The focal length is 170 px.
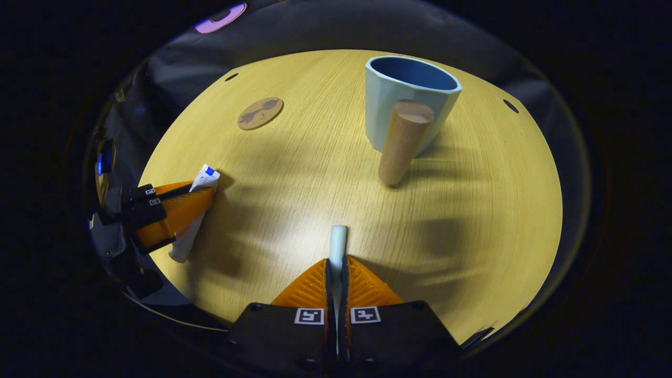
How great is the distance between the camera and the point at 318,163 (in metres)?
0.18

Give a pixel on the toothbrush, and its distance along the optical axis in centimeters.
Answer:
[338,242], 14.0 centimeters

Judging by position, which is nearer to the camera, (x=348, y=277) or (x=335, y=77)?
(x=348, y=277)

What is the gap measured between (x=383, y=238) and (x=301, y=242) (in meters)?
0.08

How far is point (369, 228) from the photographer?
0.488 feet

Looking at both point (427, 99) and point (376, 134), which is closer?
point (427, 99)

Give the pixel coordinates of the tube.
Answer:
(186, 241)

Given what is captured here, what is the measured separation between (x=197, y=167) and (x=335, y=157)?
0.774ft

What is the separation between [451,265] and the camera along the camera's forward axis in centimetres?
12.3

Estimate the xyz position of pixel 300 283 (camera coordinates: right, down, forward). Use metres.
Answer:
(-0.025, 0.069, 0.097)

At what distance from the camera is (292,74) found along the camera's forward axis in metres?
0.27

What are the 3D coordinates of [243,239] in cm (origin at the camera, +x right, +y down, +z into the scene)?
(-10.3, 5.8, 15.9)

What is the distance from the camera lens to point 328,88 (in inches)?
9.00

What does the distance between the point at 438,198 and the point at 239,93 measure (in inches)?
17.47

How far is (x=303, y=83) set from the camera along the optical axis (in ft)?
0.81

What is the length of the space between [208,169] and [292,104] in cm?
16.5

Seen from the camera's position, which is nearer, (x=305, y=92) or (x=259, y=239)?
(x=259, y=239)

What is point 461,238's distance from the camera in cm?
13.1

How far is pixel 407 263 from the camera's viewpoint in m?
0.13
